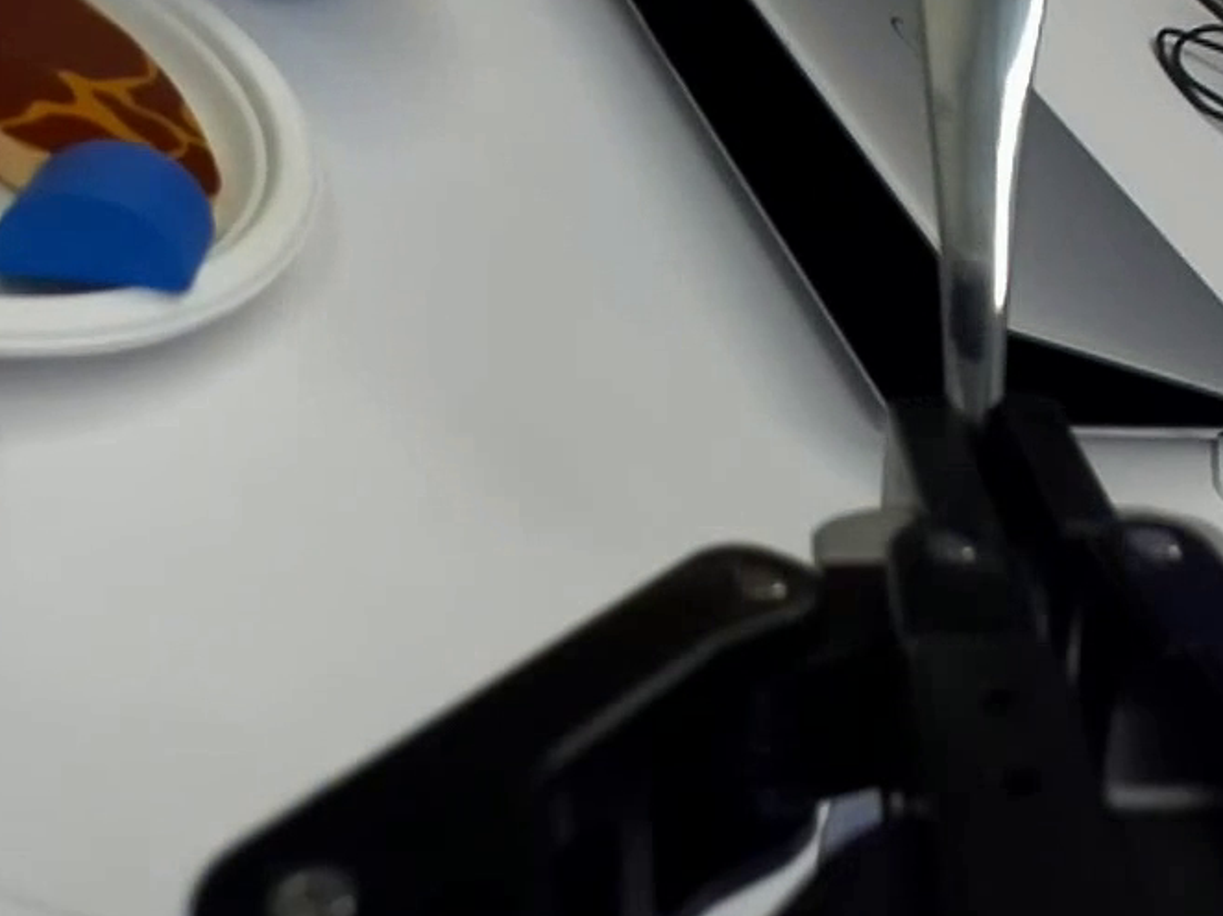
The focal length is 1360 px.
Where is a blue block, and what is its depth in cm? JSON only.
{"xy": [108, 226], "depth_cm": 24.7}
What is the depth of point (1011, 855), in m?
0.080
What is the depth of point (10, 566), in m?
0.217
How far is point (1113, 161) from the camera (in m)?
0.692
